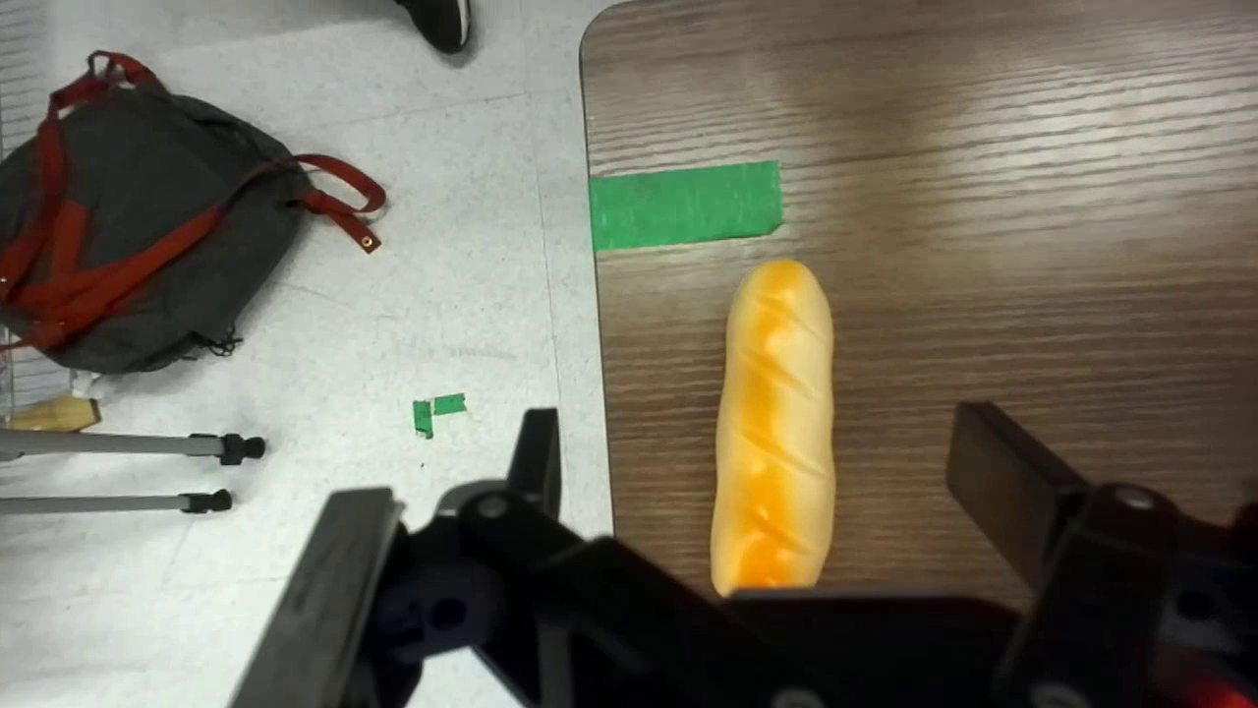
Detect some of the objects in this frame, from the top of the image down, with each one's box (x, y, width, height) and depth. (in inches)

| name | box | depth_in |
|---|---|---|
| gray red backpack | [0, 51, 386, 322] | 35.7 |
| green tape strip | [590, 162, 193, 90] | 9.2 |
| toy bread baguette | [711, 261, 124, 335] | 7.5 |
| green tape strip | [432, 393, 34, 23] | 38.3 |
| green tape strip | [413, 400, 20, 40] | 38.4 |
| gray tripod leg | [0, 430, 265, 35] | 37.4 |
| gray tripod leg | [0, 490, 233, 24] | 38.4 |

